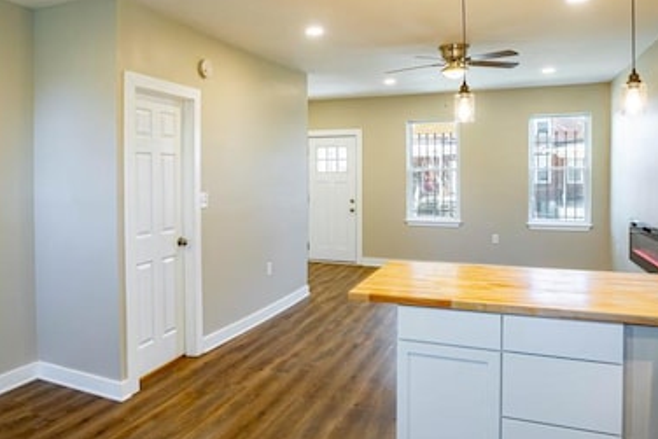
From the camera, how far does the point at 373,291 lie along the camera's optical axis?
8.02ft

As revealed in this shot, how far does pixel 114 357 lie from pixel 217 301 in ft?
3.86

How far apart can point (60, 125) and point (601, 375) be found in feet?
10.8

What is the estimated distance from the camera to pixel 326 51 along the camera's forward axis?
484 centimetres

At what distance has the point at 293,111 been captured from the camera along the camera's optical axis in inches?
219

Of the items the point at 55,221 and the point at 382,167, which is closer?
the point at 55,221

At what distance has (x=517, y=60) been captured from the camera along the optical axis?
5564mm

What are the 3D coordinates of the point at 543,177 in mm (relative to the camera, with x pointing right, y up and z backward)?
(2868, 609, -7443)

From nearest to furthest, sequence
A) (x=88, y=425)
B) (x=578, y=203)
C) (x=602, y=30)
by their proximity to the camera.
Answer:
(x=88, y=425)
(x=602, y=30)
(x=578, y=203)

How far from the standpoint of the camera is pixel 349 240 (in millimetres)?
8197

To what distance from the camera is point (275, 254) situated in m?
5.28

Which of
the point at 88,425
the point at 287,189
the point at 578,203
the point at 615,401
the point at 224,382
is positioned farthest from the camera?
the point at 578,203

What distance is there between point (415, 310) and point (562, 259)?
5690 mm

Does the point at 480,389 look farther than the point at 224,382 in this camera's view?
No

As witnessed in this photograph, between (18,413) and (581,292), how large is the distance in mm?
3170

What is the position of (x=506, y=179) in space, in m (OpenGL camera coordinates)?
(2.41, 0.59, -7.51)

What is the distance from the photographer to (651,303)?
2395 millimetres

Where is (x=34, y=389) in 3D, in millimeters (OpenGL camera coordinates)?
(-1988, -1138, -3330)

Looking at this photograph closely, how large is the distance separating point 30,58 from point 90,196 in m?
1.10

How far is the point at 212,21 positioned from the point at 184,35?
0.80 ft

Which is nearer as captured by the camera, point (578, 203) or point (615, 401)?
point (615, 401)

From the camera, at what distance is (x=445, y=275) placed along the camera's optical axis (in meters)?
2.84

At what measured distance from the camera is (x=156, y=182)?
3613 millimetres
